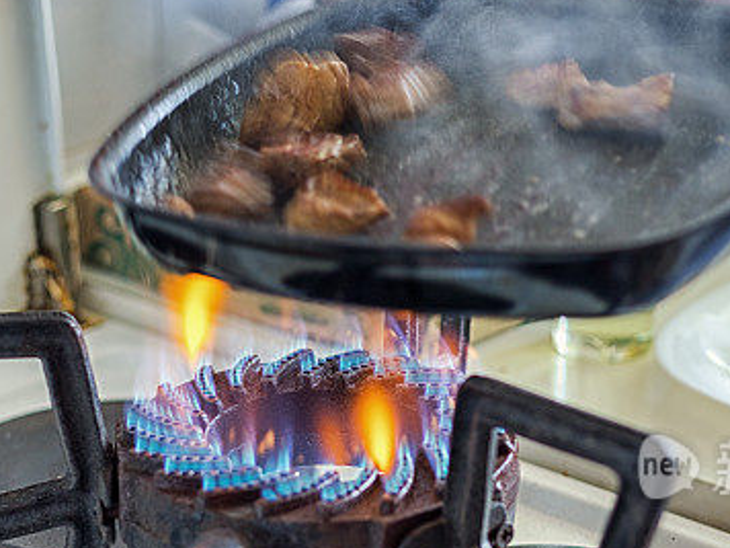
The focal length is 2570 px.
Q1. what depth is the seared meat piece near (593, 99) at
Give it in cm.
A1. approx. 99.5 cm

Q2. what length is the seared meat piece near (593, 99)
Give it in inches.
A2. approx. 2.5 in

